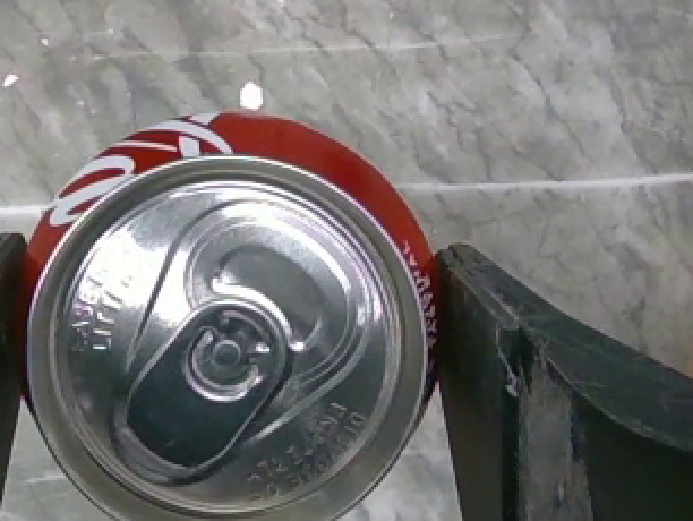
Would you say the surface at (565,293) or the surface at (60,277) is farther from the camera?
The surface at (565,293).
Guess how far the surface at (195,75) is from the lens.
9.6 inches.
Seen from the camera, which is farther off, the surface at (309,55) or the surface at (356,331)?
The surface at (309,55).
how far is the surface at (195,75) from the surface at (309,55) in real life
1.3 inches.
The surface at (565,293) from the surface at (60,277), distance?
6.8 inches.
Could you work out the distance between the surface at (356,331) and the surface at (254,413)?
0.7 inches.
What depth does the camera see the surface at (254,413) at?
5.0 inches.
